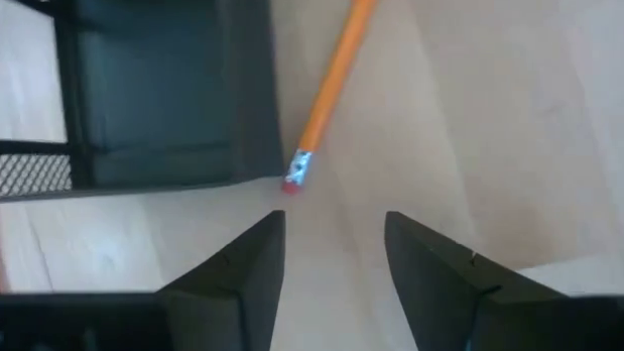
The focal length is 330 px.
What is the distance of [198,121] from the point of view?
0.487 ft

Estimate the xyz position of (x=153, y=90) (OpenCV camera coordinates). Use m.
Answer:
(-0.075, -0.040, 0.152)

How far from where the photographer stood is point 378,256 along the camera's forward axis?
0.136 meters

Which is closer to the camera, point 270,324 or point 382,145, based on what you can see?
point 270,324

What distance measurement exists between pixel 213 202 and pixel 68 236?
0.278 ft

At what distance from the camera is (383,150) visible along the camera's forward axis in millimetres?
134

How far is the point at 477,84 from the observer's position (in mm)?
126

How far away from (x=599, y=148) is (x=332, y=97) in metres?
0.100

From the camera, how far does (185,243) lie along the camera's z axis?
0.501 feet

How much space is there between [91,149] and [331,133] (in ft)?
0.395

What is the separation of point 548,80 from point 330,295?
0.120 m

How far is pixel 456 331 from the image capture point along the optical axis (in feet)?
0.208

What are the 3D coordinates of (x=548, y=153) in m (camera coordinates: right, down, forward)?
(0.089, -0.008, 0.122)

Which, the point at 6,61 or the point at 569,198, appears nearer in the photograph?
the point at 569,198

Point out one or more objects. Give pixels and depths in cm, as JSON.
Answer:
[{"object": "pencil", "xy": [326, 90], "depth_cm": 13.4}]

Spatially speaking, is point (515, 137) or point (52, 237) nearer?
point (515, 137)

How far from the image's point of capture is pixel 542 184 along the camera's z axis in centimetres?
12.3

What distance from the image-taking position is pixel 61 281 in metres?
0.168
